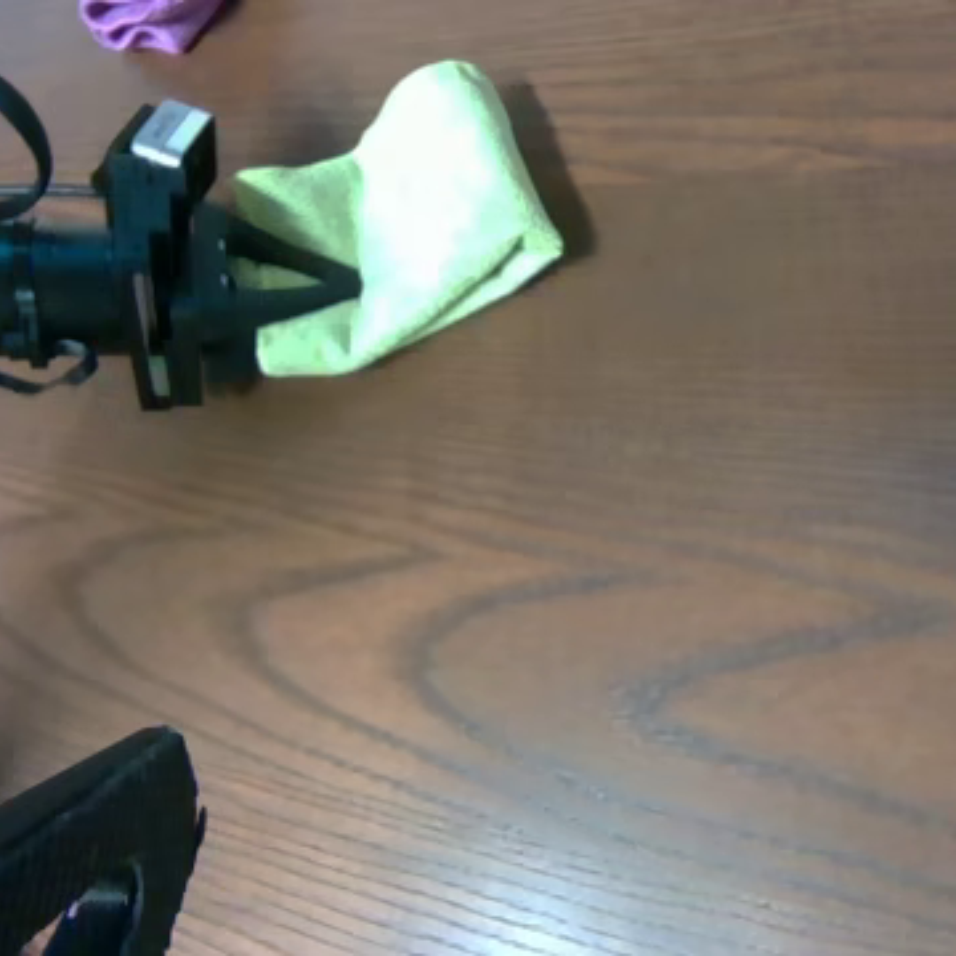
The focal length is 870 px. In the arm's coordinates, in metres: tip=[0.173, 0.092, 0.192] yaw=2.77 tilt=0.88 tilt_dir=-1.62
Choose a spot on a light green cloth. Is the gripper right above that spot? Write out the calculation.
Light green cloth: at (415, 208)
Spot straight below the gripper: (832, 816)
Offset right in the picture ≈ -0.151 m
Offset up in the picture ≈ 0.246 m
Picture right, in the arm's axes = (cos(yaw), sin(yaw)) = (cos(2.77), sin(2.77)) = (-0.932, 0.363)
Picture up, in the arm's axes = (-sin(yaw), cos(yaw)) = (-0.363, -0.932)
Move = offset right × picture right + offset up × picture up = -0.151 × (-0.932, 0.363) + 0.246 × (-0.363, -0.932) = (0.051, -0.284) m
New position = tip + move = (0.173, 0.092) + (0.051, -0.284) = (0.224, -0.192) m
Distance to move = √(0.051² + (-0.284)²) = 0.289 m
Lined up (within 0.02 m)? 0.289 ≥ 0.02, so no
